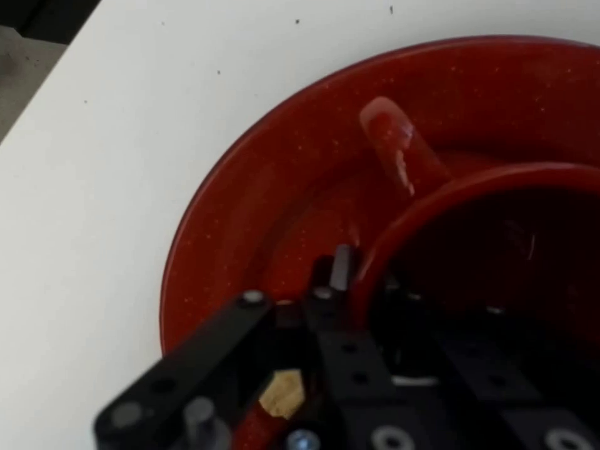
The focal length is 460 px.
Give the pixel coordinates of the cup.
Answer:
(432, 209)

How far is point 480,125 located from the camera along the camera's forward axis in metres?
0.19

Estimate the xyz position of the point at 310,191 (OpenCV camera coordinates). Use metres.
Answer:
(0.005, -0.015, 0.204)

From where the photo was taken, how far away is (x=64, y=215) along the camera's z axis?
230 mm

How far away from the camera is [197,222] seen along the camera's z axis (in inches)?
7.87

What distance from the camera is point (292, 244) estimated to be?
0.21 meters

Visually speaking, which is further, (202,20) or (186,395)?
(202,20)

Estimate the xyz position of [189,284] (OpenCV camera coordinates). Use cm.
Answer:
(-5.1, 2.7, 20.7)

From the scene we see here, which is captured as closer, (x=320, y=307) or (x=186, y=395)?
(x=186, y=395)

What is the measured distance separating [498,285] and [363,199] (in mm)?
71

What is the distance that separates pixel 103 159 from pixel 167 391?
0.16 meters

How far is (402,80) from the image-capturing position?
182mm

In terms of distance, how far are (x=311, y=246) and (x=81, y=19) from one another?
1.538ft

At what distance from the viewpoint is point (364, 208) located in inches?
8.20

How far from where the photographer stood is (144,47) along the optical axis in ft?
0.67

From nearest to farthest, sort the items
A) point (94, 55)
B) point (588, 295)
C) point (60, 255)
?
1. point (588, 295)
2. point (94, 55)
3. point (60, 255)

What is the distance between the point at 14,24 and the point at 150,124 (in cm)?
38.7

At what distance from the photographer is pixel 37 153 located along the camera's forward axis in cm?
22.2
